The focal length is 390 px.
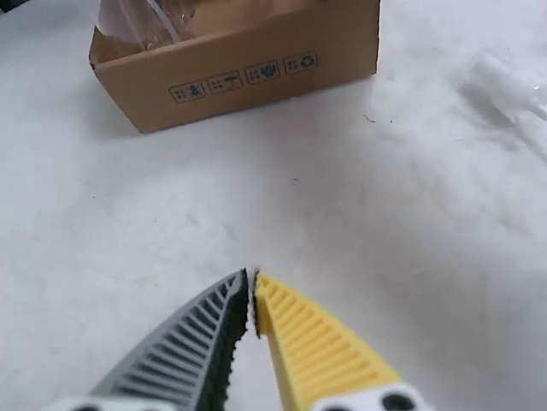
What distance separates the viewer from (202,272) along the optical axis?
0.21 metres

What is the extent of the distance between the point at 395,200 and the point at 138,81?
0.17 metres

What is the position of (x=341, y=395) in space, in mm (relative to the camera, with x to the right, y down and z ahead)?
(14, 39, 80)

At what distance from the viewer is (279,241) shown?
21.5cm

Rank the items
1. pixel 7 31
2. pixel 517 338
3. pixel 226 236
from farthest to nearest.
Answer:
pixel 7 31 > pixel 226 236 > pixel 517 338

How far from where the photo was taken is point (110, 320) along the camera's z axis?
21.4 cm

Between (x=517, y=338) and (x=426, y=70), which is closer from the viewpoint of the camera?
(x=517, y=338)

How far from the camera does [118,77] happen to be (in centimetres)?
24.3

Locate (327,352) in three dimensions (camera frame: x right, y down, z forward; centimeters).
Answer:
(1.3, 3.5, 9.5)

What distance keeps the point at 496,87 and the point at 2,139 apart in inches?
14.52

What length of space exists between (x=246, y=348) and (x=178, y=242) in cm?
7.8

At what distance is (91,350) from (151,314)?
1.42 inches

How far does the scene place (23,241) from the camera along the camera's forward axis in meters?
0.26

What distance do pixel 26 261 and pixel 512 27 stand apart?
0.34m

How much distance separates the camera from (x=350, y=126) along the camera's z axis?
0.24m

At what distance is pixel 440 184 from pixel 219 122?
0.15 m

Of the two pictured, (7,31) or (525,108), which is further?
(7,31)

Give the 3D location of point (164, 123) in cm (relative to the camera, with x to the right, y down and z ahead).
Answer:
(-8.0, -6.0, 27.9)

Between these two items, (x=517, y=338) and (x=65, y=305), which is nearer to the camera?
(x=517, y=338)

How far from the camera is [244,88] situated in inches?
10.23

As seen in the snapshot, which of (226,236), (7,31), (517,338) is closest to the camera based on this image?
(517,338)

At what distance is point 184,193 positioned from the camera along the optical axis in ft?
0.82

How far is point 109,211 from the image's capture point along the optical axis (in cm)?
25.5
